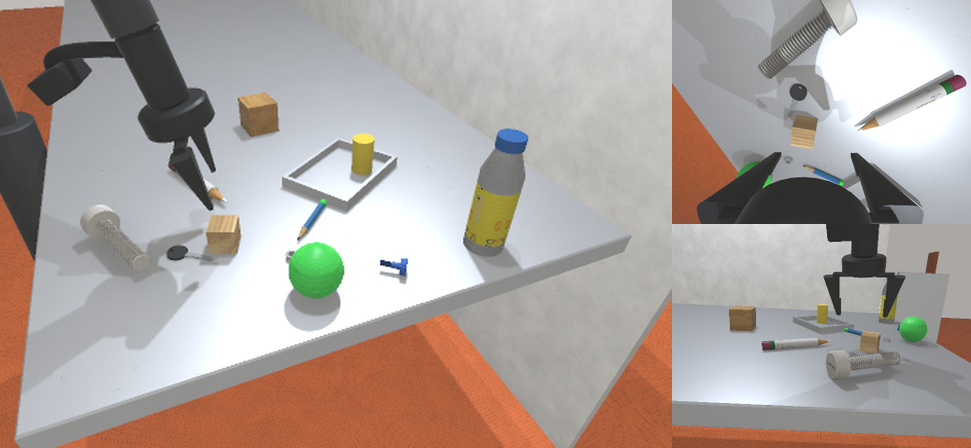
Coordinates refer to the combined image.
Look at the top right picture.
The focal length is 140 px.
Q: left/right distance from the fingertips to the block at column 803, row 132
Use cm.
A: From here, 1.8 centimetres to the left.
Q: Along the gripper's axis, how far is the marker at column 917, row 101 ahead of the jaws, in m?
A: The marker at column 917, row 101 is 0.034 metres ahead.
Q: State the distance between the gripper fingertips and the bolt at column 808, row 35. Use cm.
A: Around 12.1 centimetres, I'd say.
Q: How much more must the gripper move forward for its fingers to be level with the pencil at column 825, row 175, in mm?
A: 83 millimetres.
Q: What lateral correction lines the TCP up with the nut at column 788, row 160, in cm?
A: Roughly 5.5 centimetres to the left for the nut at column 788, row 160.
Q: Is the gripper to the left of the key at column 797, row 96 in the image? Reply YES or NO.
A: NO
